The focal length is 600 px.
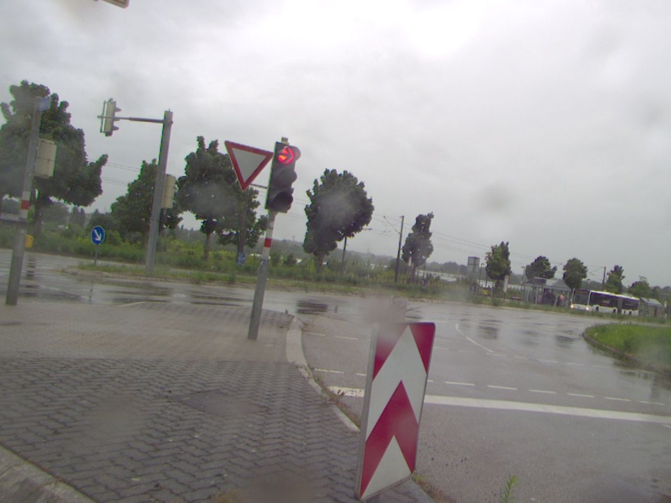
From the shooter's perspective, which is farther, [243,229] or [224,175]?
[243,229]

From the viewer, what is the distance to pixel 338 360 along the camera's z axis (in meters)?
9.90

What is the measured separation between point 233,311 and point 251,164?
4295 millimetres

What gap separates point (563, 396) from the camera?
356 inches

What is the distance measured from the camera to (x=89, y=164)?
42194 mm

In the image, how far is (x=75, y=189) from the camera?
40.7 meters

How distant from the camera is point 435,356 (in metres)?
11.7

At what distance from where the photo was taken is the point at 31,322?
31.6 ft

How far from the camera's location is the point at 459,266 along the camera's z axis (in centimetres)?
280

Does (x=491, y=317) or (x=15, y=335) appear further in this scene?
(x=491, y=317)

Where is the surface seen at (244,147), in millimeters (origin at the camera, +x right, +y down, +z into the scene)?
(-1458, -1659, 10406)

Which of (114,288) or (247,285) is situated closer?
(114,288)

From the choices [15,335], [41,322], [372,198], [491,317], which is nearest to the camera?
[15,335]

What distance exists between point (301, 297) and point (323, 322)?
23.1 ft

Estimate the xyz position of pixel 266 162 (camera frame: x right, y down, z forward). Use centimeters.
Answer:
(-112, -144, 1055)

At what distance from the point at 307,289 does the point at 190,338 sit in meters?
15.7

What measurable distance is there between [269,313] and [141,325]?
420cm

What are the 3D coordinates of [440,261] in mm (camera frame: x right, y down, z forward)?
(499, 48, 2817)

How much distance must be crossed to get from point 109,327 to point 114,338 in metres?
0.94

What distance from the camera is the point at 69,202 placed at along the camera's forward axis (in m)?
41.5

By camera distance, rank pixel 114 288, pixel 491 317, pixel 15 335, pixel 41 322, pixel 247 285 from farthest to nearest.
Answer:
pixel 491 317, pixel 247 285, pixel 114 288, pixel 41 322, pixel 15 335

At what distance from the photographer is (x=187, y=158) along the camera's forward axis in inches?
1745

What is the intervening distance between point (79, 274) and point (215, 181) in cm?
2507
